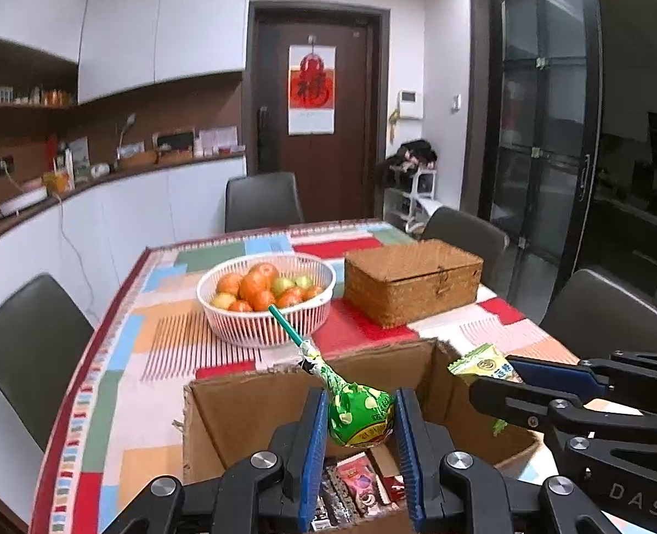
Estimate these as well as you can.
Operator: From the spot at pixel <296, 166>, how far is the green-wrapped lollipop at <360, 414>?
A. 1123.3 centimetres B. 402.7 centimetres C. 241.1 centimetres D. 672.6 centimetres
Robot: C
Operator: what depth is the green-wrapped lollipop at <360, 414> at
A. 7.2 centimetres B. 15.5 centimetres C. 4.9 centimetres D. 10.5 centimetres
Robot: D
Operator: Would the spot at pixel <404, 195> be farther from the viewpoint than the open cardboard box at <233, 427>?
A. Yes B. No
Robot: A
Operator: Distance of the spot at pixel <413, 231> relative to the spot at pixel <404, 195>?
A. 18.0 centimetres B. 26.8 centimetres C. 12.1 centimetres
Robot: B
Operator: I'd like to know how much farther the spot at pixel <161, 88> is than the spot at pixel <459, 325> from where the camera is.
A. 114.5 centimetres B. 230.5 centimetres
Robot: A
